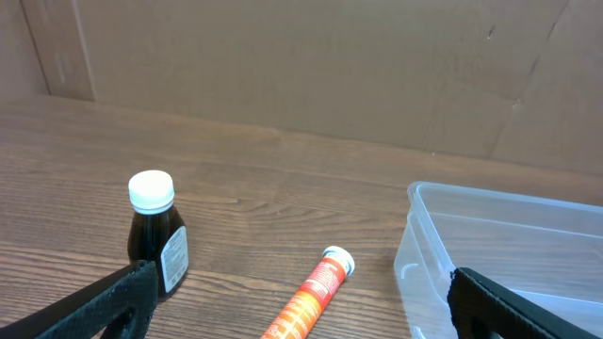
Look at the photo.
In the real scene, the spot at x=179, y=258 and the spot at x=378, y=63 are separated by 45.8 centimeters, point to point.
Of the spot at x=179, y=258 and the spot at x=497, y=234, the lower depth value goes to the spot at x=179, y=258.
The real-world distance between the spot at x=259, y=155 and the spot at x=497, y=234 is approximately 34.7 centimeters.
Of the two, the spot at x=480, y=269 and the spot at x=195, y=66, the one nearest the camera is the spot at x=480, y=269.
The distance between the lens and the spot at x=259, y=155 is 50.8 centimeters.
